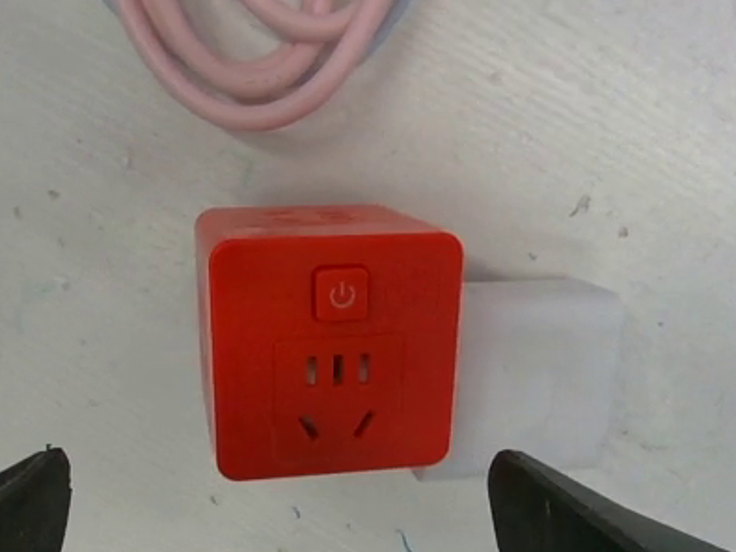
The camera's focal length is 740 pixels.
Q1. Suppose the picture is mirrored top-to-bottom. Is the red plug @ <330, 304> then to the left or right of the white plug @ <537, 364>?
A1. left

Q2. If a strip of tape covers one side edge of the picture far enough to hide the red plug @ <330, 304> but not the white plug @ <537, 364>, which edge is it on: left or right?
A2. left

